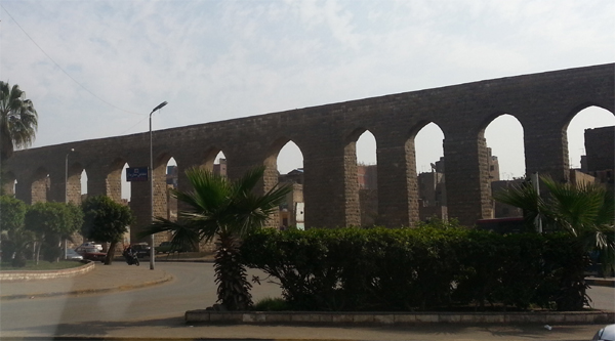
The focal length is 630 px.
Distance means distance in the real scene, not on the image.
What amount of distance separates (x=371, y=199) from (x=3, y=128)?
31532 mm

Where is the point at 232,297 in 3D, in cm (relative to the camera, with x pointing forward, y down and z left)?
(1027, 209, 124)

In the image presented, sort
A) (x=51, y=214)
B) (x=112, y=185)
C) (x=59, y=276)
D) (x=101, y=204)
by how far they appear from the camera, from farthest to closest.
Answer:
(x=112, y=185), (x=101, y=204), (x=51, y=214), (x=59, y=276)

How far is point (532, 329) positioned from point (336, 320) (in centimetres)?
295

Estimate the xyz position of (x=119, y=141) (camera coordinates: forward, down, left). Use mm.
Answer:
(38125, -1748, 11455)

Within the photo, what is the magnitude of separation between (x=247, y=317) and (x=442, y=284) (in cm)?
320

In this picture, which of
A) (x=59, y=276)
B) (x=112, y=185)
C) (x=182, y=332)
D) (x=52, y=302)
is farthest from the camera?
(x=112, y=185)

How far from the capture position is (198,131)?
115 feet

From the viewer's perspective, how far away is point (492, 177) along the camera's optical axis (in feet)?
188

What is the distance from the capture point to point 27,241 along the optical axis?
72.7ft

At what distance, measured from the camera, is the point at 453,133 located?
2700cm

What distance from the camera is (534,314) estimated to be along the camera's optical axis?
970 cm

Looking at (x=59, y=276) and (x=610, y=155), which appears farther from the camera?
(x=610, y=155)

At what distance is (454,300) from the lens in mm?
10344

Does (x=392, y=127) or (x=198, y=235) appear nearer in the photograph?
(x=198, y=235)

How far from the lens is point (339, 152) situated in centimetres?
2984

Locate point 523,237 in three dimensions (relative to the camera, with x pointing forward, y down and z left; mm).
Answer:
(10016, 1066, -3452)

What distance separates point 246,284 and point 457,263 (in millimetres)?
3480

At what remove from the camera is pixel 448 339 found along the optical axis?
28.6 feet

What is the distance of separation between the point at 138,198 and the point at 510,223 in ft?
73.7

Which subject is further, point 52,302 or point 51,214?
point 51,214

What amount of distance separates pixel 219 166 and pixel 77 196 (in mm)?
23570

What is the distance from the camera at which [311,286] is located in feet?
34.1
